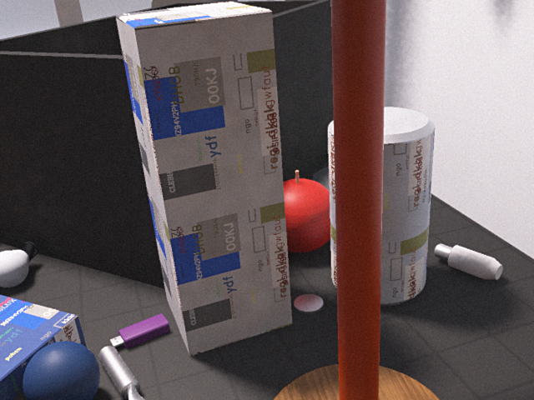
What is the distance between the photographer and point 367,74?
0.19 meters

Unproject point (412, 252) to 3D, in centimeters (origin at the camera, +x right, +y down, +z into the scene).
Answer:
(9.4, 3.4, 35.5)

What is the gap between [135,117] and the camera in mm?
331

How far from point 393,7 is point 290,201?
0.78 metres

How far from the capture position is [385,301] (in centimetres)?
36.6

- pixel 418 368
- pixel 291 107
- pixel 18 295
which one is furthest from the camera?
pixel 291 107

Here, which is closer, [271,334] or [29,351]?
[29,351]

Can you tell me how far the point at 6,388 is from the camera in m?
0.30

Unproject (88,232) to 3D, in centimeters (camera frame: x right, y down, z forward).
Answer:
(-13.8, 2.6, 42.7)

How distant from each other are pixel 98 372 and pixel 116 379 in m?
0.01

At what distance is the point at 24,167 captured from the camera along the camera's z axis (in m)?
0.43

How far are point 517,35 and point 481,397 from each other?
634 millimetres

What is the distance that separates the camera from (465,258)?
39.3 centimetres

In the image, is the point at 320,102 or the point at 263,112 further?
the point at 320,102

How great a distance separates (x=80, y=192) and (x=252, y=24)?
20.6 centimetres

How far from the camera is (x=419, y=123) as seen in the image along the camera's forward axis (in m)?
0.33

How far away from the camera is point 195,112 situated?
282mm
